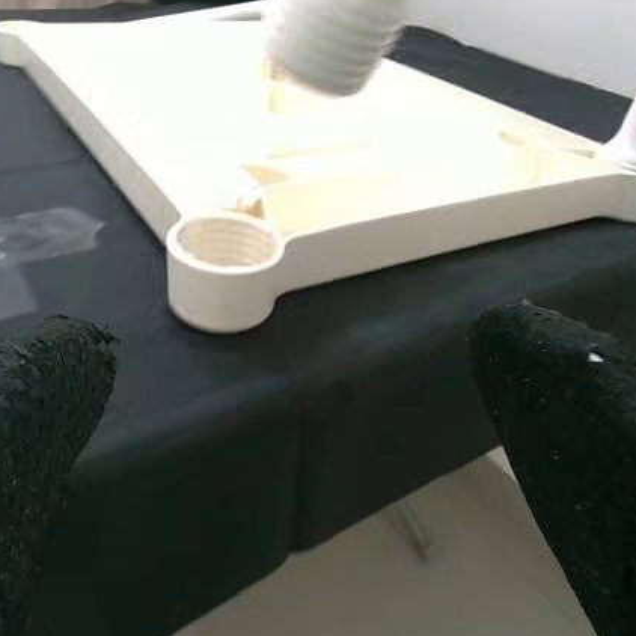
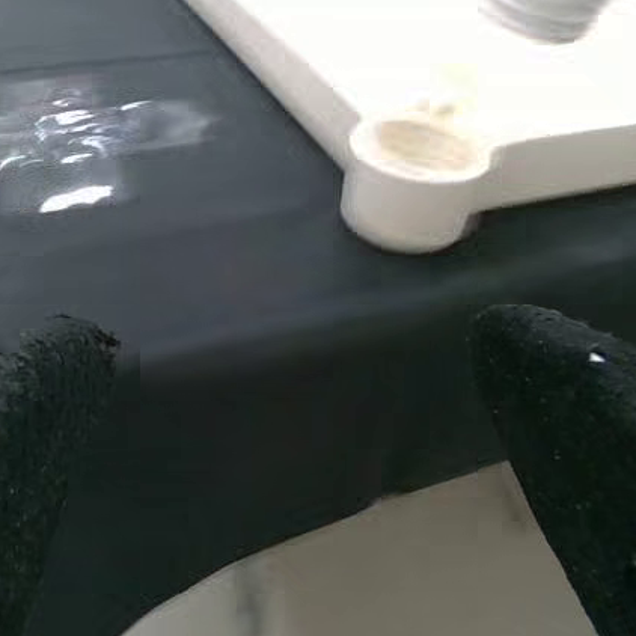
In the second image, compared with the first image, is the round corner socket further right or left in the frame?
right
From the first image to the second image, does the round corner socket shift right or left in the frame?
right
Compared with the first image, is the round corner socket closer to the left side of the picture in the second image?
no
